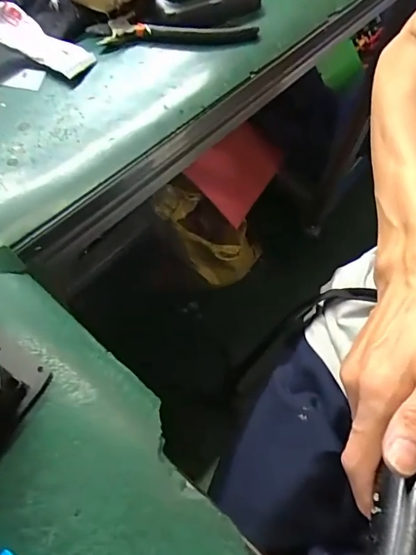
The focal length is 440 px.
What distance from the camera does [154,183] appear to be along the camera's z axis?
0.374 meters

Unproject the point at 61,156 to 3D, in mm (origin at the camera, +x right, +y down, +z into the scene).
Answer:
(-109, -89, 324)

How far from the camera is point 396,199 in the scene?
31.0 cm

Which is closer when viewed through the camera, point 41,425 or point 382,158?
point 41,425

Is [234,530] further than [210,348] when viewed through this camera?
No

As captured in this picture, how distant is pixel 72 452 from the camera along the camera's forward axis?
0.231 metres

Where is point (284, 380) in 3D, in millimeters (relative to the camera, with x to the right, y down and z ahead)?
(70, 93, 396)

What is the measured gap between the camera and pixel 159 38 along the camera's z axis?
385mm

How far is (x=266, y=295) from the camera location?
1.234 metres

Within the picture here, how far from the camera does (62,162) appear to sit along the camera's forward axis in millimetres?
322

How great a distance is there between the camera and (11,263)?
0.278 m

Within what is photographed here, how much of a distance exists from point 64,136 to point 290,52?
226 millimetres

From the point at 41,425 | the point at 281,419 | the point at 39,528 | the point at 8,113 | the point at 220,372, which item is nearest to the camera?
the point at 39,528

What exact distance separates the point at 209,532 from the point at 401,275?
0.617 feet

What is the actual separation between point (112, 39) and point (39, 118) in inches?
4.21

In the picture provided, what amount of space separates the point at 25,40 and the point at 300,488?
0.421 m

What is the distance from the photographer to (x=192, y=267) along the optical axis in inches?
39.05

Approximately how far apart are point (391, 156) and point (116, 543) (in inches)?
12.30

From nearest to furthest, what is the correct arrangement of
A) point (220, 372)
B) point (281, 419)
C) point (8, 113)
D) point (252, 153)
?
point (8, 113) < point (281, 419) < point (252, 153) < point (220, 372)

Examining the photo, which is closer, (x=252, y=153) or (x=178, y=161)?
(x=178, y=161)

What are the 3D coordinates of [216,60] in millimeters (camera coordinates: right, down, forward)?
(8, -190, 381)

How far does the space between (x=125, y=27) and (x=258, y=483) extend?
1.321ft

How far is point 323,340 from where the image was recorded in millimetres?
386
